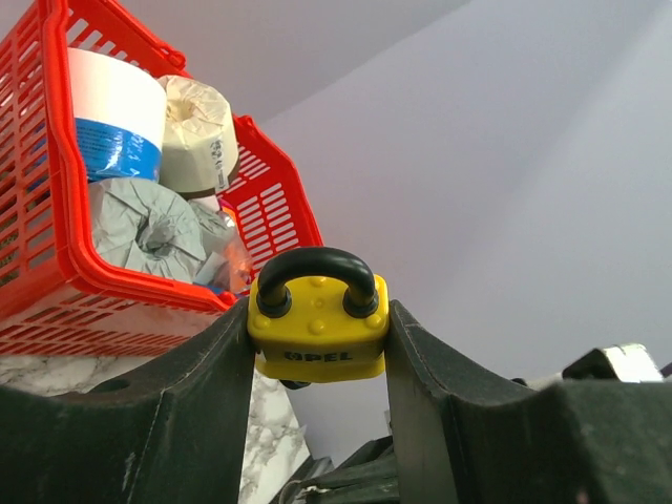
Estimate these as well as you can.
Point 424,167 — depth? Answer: 83.3 cm
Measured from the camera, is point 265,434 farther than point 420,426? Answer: yes
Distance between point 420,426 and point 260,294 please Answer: 5.7 cm
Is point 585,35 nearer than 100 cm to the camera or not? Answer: yes
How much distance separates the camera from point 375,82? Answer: 87.0 cm
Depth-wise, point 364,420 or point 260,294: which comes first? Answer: point 260,294
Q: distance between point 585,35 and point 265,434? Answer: 93.3 cm
